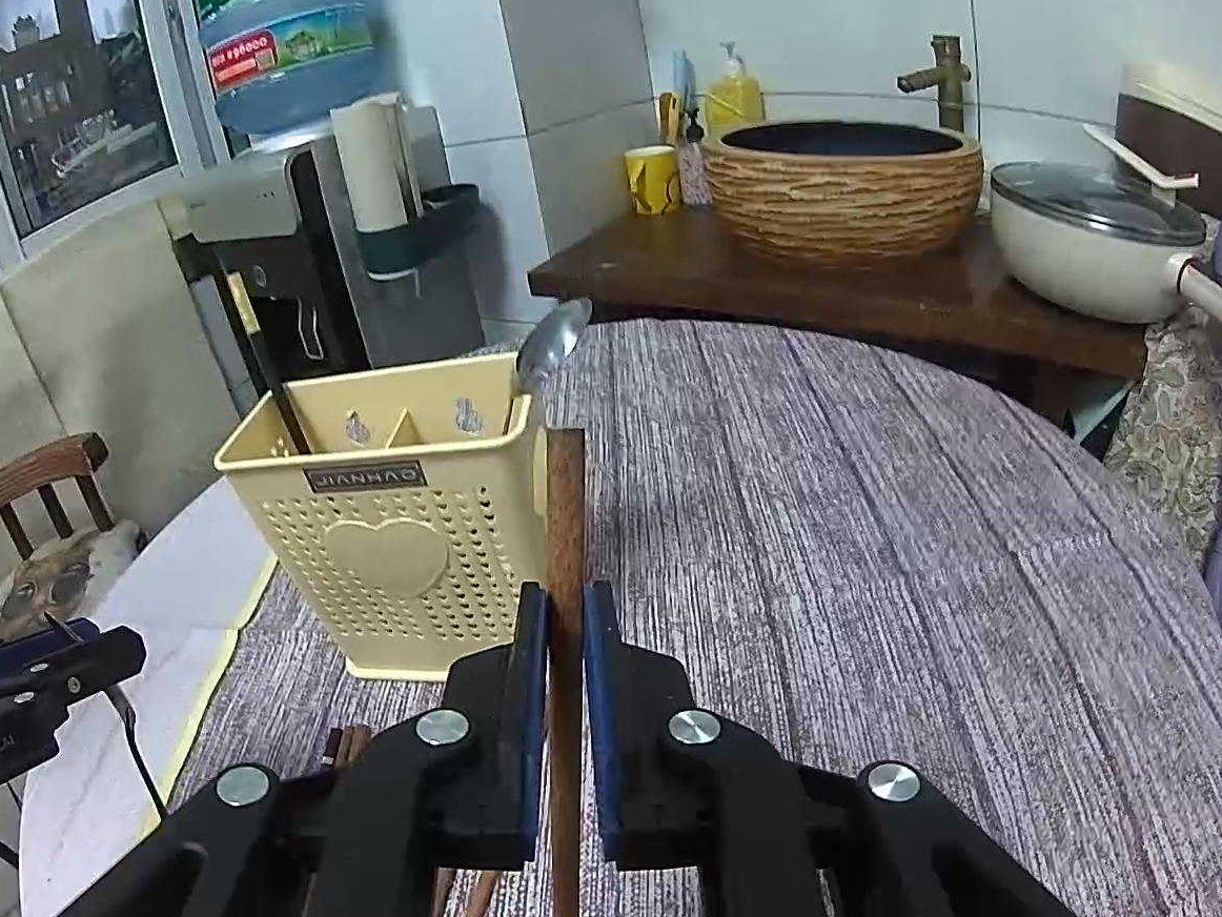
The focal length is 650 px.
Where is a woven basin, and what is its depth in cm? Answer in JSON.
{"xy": [803, 188], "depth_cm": 63.2}
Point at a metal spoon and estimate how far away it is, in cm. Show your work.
Position in the image: (558, 330)
Endpoints: (516, 384), (587, 298)
Apparent span = √((587 - 516)² + (384 - 298)²) = 112 px
Real span ≈ 4.5 cm
Depth = focal length · real span / apparent span = 650 · 4.5 / 112 = 26.1 cm
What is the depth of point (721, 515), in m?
0.395
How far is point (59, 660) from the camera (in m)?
0.153
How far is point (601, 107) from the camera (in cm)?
94.1
